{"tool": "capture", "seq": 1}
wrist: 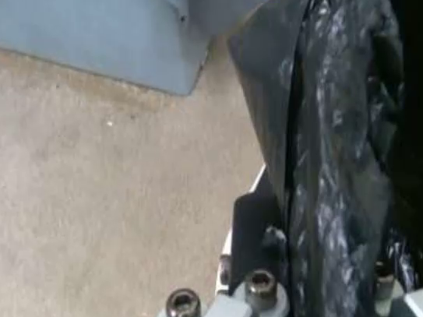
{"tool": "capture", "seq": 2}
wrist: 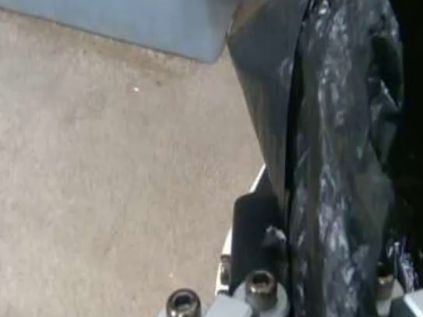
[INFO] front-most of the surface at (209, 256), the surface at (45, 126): the surface at (209, 256)
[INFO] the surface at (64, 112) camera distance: 0.53 metres
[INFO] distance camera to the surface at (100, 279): 0.43 metres
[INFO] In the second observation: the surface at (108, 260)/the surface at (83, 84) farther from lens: the surface at (83, 84)
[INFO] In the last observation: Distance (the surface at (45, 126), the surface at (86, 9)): 0.13 metres
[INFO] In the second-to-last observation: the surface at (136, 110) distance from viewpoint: 0.54 metres
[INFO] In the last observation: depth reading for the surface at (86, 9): 0.55 metres
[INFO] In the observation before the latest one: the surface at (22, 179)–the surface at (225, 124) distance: 0.26 metres
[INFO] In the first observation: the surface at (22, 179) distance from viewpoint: 0.51 metres
